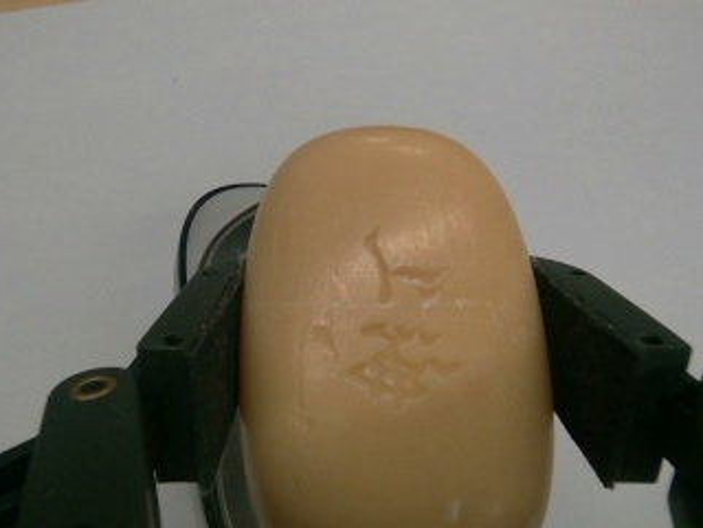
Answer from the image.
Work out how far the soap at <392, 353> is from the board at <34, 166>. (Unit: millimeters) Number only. 224
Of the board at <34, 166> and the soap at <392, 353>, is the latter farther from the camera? No.
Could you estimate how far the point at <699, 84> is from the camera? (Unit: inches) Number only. 11
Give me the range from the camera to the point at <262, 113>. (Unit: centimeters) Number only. 25
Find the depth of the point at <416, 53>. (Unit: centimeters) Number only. 28
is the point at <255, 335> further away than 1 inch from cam Yes.
